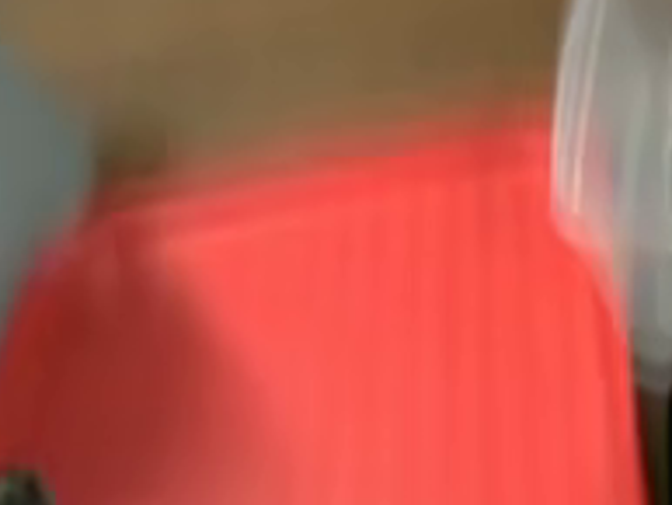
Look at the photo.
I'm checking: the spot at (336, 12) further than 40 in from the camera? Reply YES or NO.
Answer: NO
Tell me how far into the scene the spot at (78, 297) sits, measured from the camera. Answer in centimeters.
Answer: About 60 cm from the camera.
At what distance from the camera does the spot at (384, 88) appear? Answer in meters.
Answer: Looks like 0.63 m.
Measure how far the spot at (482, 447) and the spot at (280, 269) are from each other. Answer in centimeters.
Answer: Around 15 cm, point to point.
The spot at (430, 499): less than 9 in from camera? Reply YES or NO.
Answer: NO
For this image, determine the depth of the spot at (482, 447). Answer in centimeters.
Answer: Somewhere near 46 cm.
